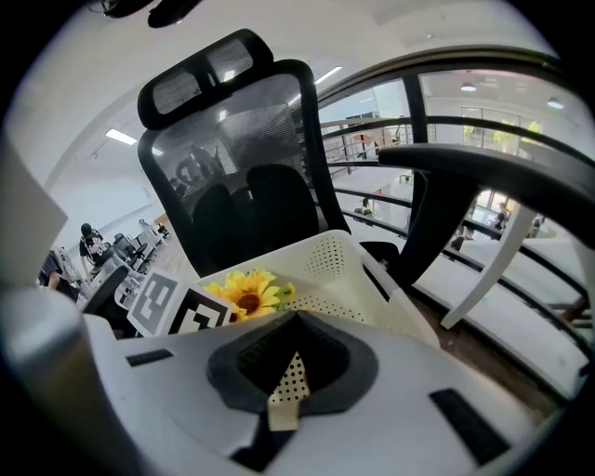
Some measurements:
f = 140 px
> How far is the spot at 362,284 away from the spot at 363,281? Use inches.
0.5
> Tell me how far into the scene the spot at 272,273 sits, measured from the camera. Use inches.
11.3
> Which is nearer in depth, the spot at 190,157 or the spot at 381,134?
spot at 190,157
